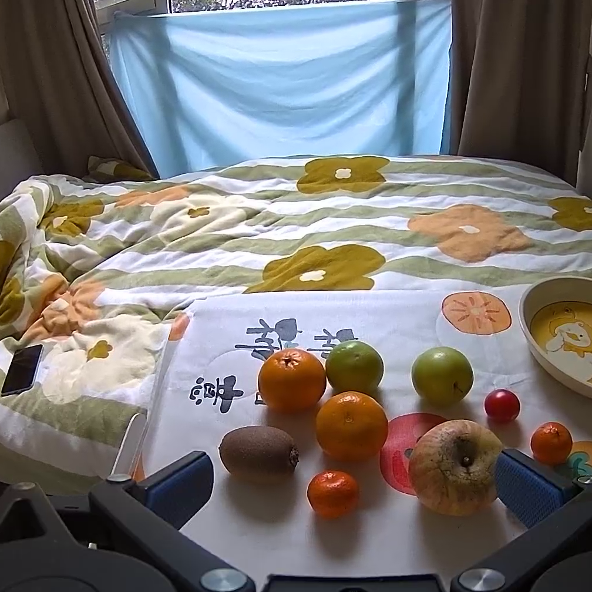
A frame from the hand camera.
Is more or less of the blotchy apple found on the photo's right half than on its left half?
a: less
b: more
b

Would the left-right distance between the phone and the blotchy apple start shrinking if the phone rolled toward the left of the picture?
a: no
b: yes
a

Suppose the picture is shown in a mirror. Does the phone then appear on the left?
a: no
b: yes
a

